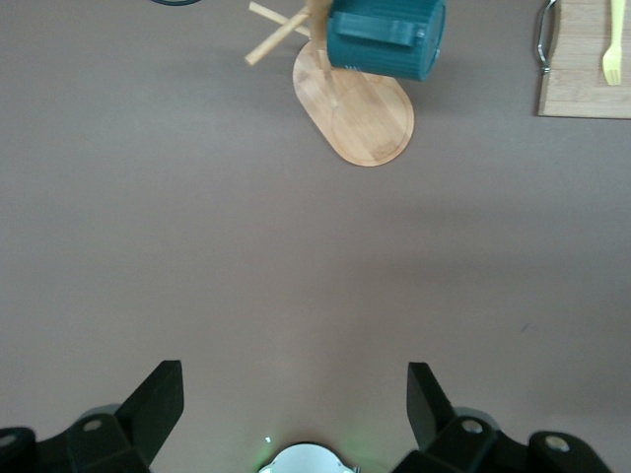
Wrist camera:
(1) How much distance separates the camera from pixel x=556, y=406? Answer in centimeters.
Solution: Roughly 70.5 centimetres
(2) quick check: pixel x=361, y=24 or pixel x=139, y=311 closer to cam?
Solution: Pixel x=361, y=24
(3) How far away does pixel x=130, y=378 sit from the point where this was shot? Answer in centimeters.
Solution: Roughly 71.0 centimetres
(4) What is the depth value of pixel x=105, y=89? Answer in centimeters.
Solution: Roughly 60.2 centimetres
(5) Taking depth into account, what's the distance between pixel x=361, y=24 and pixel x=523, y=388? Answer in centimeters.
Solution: Roughly 68.1 centimetres
